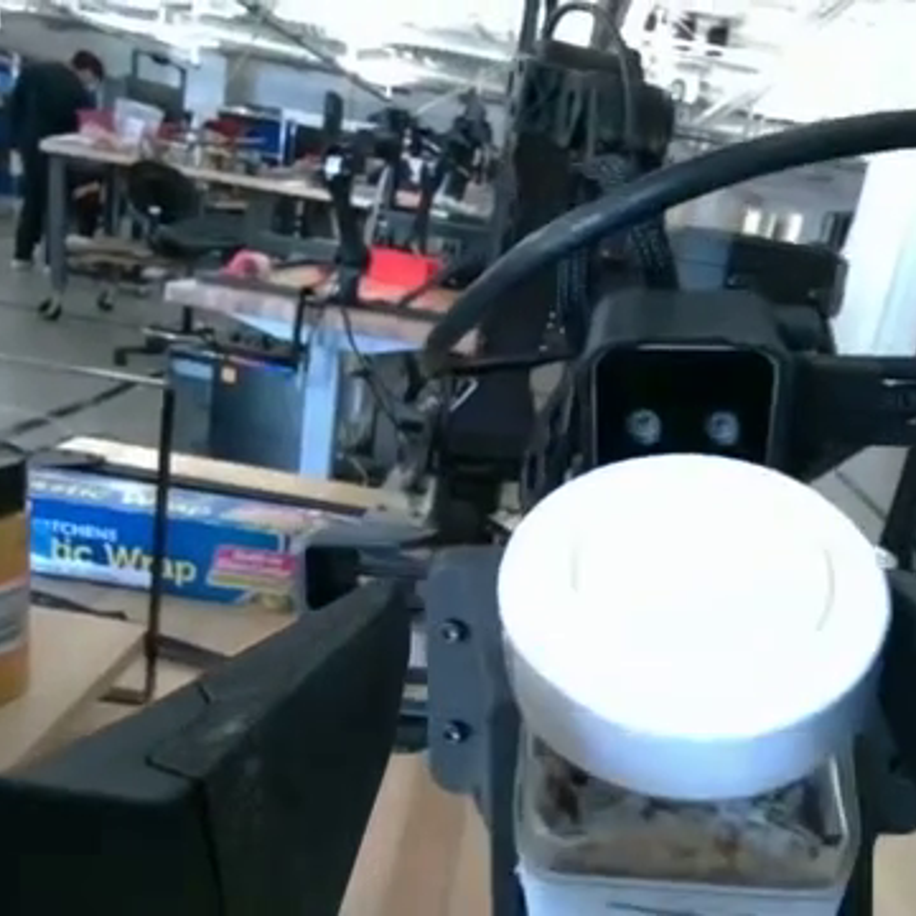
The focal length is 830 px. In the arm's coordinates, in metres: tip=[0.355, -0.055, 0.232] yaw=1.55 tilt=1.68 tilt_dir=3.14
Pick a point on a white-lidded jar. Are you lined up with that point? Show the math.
White-lidded jar: pixel (693, 594)
Going straight down, the gripper lands at: (630, 609)
Offset right in the picture ≈ 0.003 m
Offset up in the picture ≈ -0.017 m
Picture right, in the arm's axes = (cos(yaw), sin(yaw)) = (cos(1.55), sin(1.55)) = (0.021, 1.000)
Picture up, in the arm's axes = (-sin(yaw), cos(yaw)) = (-1.000, 0.021)
Move = offset right × picture right + offset up × picture up = 0.003 × (0.021, 1.000) + (-0.017) × (-1.000, 0.021) = (0.017, 0.003) m
New position = tip + move = (0.355, -0.055) + (0.017, 0.003) = (0.372, -0.052) m
Length of the move = √(0.017² + 0.003²) = 0.017 m
Lined up (within 0.02 m)? 0.017 < 0.02, so yes
